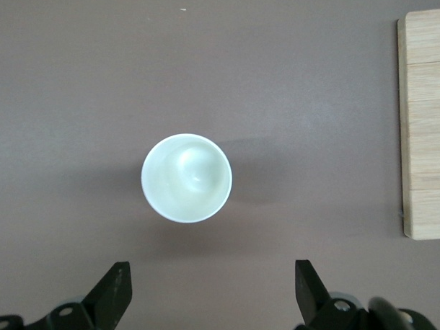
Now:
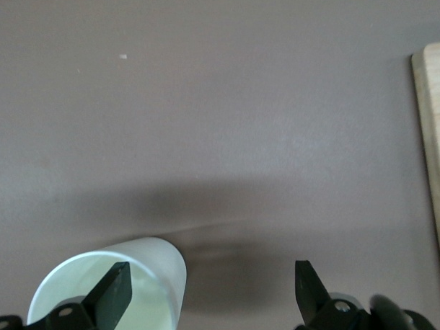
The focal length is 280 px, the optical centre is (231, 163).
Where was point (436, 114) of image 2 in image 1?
[409, 64]
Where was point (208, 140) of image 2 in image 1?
[245, 76]
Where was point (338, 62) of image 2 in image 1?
[343, 22]
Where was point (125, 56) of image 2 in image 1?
[184, 9]
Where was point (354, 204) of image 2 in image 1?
[346, 127]
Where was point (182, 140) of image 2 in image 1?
[225, 75]
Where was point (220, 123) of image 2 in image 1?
[254, 64]
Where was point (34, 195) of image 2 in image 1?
[115, 111]
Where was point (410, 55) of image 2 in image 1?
[397, 20]
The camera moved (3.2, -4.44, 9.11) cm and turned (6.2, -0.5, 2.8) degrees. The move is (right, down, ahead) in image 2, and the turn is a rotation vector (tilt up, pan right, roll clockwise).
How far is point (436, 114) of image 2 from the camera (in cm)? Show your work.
Same point in image 1: (409, 64)
Lens distortion: small
With the camera's turn undone = (409, 64) rotated by (-6.2, 0.5, -2.8) degrees = (402, 88)
Disparity in x = 402 - 436 = -34 px
Pixels from centre = 402 - 231 = 171 px
Depth = (focal length × move right - pixels from centre × move ahead) / disparity = (280 × 3.2 - 171 × 9.11) / (-34) = (896 - 1557.81) / (-34) = -661.81 / (-34) = 19.5 cm
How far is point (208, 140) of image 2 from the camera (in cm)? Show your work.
Same point in image 1: (245, 76)
Lens distortion: small
With the camera's turn undone = (245, 76) rotated by (-6.2, 0.5, -2.8) degrees = (244, 108)
Disparity in x = 244 - 208 = 36 px
Pixels from centre = 244 - 231 = 13 px
Depth = (focal length × move right - pixels from centre × move ahead) / disparity = (280 × 3.2 - 13 × 9.11) / 36 = (896 - 118.43) / 36 = 777.57 / 36 = 21.6 cm
